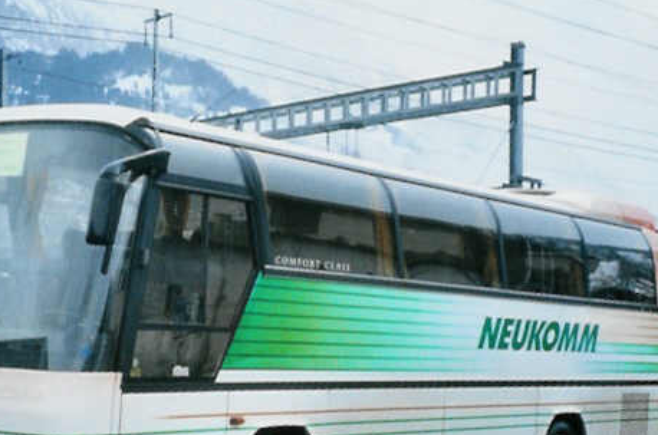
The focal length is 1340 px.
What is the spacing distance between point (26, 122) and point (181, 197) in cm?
118

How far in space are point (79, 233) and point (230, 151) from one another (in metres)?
1.72

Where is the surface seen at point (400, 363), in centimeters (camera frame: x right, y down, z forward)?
(62, 128, 1168)

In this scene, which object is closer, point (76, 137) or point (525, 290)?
point (76, 137)

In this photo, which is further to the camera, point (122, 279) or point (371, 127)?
point (371, 127)

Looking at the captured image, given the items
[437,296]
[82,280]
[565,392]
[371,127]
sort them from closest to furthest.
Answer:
[82,280]
[437,296]
[565,392]
[371,127]

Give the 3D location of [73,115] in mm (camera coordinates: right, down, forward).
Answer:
(-1740, -696, 9113)

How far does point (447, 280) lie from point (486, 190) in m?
1.53

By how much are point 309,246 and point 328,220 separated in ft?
1.16

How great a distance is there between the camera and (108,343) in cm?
849

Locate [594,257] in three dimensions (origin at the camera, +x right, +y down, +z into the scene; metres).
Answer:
(2.97, 0.45, 15.17)

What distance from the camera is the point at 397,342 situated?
38.1 feet

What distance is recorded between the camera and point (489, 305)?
1301 centimetres

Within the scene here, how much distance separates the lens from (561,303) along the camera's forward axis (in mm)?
14400

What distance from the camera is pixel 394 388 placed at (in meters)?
11.6

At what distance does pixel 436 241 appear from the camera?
12.2m

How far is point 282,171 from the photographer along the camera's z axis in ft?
34.4

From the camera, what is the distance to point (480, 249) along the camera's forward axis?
42.4ft

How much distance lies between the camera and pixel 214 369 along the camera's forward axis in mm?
9480

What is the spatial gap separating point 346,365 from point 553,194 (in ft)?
17.8

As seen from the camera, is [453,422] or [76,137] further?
[453,422]

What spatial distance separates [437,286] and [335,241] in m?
1.67

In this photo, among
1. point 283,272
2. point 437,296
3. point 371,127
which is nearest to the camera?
point 283,272
